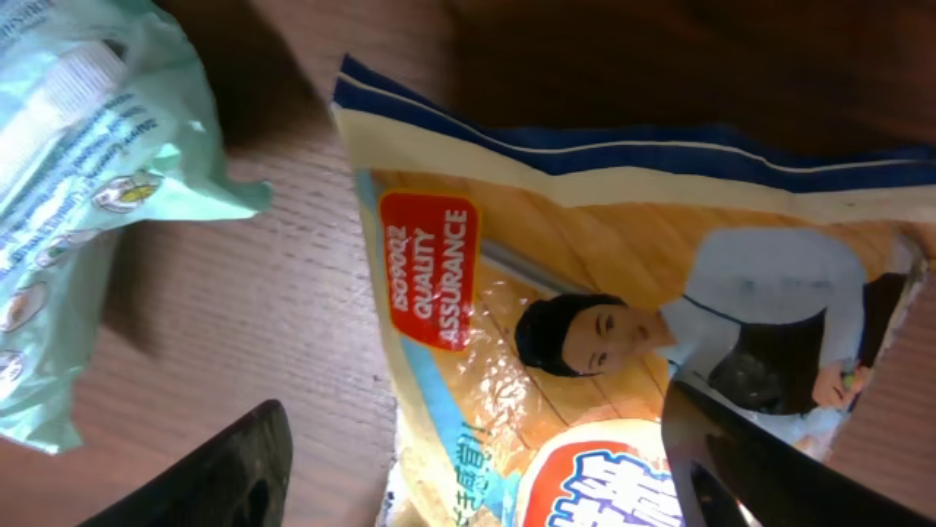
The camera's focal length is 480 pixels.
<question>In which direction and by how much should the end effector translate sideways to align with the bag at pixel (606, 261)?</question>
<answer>2.5 centimetres right</answer>
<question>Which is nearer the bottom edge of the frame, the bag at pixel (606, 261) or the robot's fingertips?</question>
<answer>The robot's fingertips</answer>
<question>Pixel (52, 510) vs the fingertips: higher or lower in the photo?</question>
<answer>Lower</answer>
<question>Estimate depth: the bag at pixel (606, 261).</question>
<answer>Approx. 8.3 centimetres</answer>
